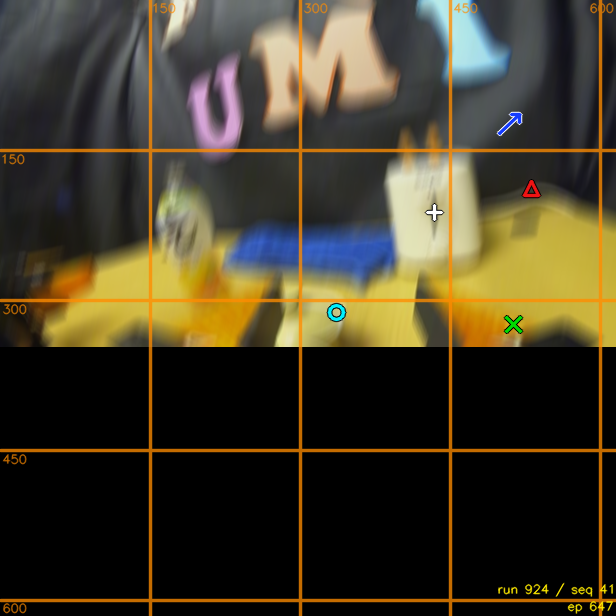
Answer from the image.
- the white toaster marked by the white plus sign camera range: 34 cm.
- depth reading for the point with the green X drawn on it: 7 cm.
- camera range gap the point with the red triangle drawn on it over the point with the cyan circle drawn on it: 27 cm.
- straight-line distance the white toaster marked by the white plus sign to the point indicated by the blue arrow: 41 cm.
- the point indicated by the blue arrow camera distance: 47 cm.
